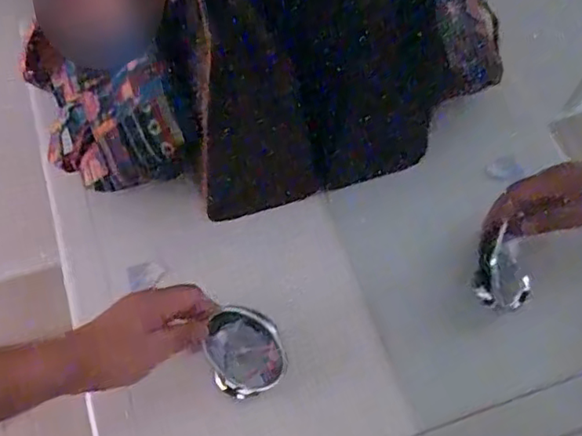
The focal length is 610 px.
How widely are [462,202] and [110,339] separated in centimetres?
44.9

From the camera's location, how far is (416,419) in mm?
600

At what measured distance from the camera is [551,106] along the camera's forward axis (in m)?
0.707

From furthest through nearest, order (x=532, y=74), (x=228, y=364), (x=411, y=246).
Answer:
(x=411, y=246)
(x=532, y=74)
(x=228, y=364)

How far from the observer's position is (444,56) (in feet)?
2.234

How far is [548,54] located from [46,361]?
601 mm

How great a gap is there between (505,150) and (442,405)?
314 millimetres

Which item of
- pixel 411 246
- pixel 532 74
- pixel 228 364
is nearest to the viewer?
pixel 228 364

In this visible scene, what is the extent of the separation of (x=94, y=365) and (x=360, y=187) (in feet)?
1.210

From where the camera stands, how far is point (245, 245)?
2.387 feet

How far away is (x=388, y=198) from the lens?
74.3 cm

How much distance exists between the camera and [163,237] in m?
0.706

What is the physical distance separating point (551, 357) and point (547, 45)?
0.339 metres

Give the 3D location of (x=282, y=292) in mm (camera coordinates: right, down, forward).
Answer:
(-10, 94, 761)

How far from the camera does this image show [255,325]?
54.9 centimetres

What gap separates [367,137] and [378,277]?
183mm

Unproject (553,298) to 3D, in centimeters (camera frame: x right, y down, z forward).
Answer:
(26.7, 8.2, 61.8)

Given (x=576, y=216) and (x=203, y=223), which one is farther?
(x=203, y=223)

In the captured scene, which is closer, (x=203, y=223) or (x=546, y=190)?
(x=546, y=190)

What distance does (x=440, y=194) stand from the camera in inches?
29.38

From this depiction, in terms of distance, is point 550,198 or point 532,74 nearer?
point 550,198

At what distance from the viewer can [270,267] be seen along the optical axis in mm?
747

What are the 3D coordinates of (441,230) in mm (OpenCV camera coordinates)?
(187, 16, 759)
